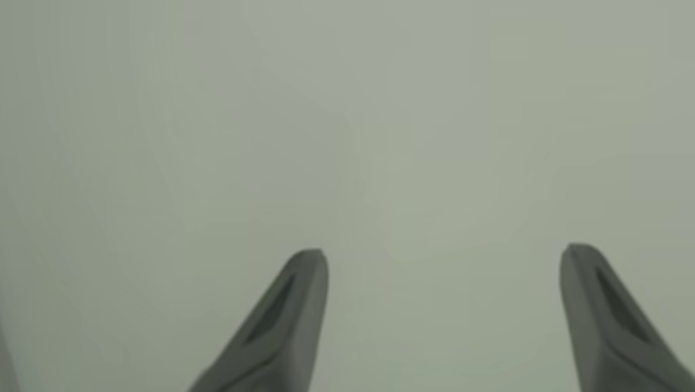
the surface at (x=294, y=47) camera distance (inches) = 18
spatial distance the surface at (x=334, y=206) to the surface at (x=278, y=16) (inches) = 6
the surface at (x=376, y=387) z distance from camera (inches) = 18
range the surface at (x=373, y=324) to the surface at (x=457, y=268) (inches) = 3
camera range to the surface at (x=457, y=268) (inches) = 17
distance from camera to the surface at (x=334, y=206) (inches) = 18
